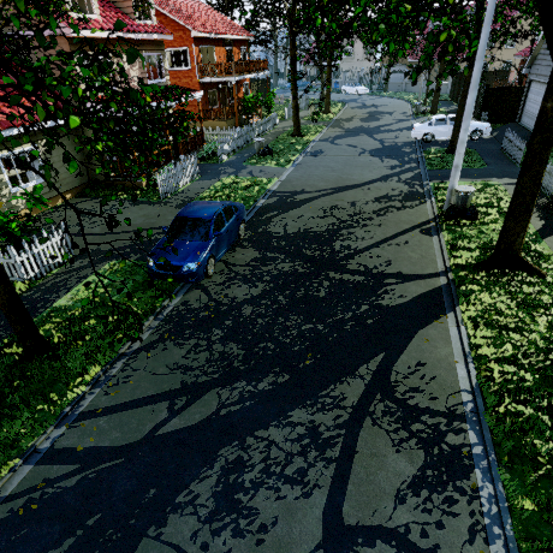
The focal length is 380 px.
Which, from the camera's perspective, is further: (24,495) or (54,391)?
(54,391)

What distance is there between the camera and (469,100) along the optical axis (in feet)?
42.4

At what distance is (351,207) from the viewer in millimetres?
15732

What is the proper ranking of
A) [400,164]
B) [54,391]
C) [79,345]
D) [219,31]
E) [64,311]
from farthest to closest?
[219,31] > [400,164] > [64,311] > [79,345] > [54,391]

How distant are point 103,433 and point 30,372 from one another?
252 centimetres

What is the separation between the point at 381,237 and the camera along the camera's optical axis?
42.8 feet

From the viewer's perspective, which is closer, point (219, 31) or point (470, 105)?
point (470, 105)

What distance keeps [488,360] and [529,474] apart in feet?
8.69

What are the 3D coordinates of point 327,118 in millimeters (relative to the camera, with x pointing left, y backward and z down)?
(-4693, -37680, -14632)

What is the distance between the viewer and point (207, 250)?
10686 millimetres

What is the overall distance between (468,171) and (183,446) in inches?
736

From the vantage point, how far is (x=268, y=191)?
1822 cm

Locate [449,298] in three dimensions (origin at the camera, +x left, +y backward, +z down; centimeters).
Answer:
(-424, -965, 59)

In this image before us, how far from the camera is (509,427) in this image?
6.11 m

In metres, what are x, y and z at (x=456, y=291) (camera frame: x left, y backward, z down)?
(-4.49, -9.82, 0.42)

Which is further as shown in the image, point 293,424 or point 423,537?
point 293,424

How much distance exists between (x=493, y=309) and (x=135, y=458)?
26.8ft

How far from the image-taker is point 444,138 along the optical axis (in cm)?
2544

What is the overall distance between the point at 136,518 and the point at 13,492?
2.03 metres

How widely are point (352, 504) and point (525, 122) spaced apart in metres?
28.0

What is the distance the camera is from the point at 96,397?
701cm

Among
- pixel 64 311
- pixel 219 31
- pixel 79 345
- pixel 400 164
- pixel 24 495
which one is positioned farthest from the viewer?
pixel 219 31

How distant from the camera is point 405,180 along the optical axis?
1865 centimetres
